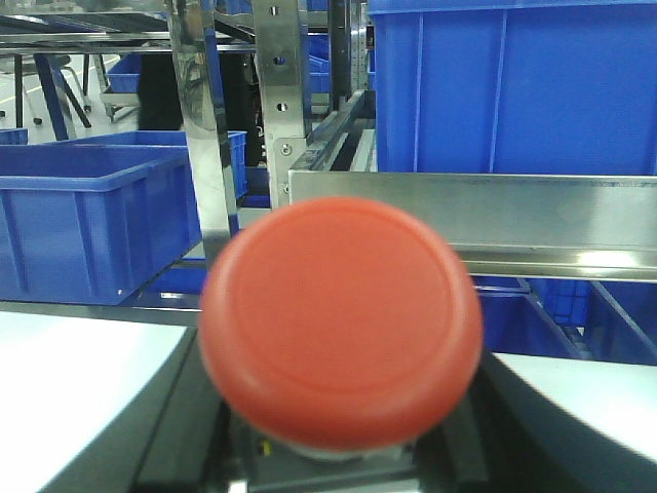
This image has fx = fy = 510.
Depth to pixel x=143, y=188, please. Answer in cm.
Somewhere near 69.5 centimeters.
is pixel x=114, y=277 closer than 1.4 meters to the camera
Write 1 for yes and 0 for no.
1
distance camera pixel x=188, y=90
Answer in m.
It's roughly 0.541 meters from the lens.
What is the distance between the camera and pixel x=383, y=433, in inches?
2.7 inches from the camera.
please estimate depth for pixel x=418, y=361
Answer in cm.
About 7.2 centimeters from the camera.
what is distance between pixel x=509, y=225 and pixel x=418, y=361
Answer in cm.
Looks like 41.1 centimeters.
